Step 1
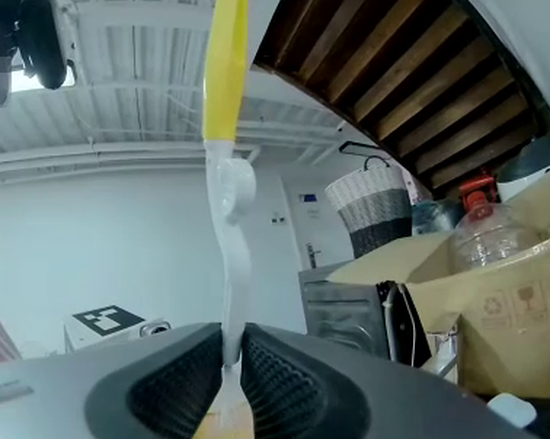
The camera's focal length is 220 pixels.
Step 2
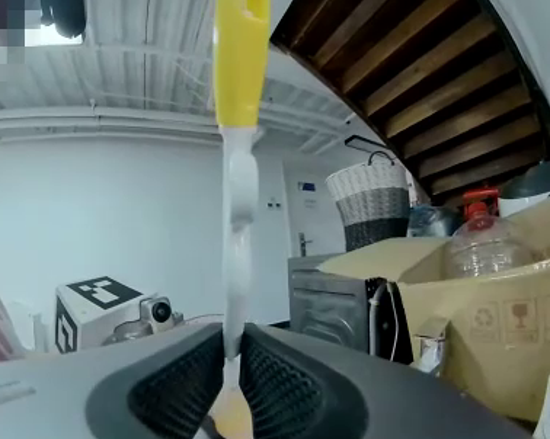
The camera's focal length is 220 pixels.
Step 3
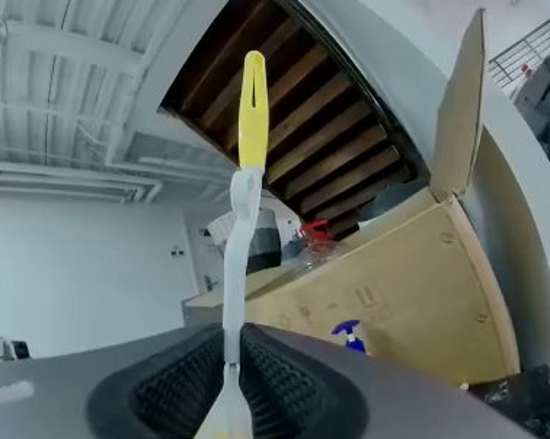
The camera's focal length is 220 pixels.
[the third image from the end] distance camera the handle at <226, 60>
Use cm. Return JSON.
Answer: {"estimate_cm": 8.6}
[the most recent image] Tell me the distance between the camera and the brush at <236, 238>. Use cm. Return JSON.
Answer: {"estimate_cm": 10.4}
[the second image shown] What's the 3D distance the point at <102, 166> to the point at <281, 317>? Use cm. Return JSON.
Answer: {"estimate_cm": 270.5}
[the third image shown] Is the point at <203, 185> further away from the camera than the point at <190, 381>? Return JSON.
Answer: {"estimate": true}
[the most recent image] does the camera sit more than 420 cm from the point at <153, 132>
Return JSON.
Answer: {"estimate": false}
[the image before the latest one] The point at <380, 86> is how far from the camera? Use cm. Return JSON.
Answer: {"estimate_cm": 157.4}
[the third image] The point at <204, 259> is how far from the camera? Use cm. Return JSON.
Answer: {"estimate_cm": 291.2}
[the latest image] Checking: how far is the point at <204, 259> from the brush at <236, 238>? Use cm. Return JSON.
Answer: {"estimate_cm": 301.7}
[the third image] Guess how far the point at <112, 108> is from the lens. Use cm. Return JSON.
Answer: {"estimate_cm": 143.2}
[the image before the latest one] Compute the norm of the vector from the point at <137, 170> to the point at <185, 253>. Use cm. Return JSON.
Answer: {"estimate_cm": 104.5}
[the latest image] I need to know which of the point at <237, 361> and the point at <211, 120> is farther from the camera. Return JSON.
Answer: {"estimate": "point at <211, 120>"}
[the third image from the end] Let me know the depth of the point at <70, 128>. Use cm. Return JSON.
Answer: {"estimate_cm": 146.9}
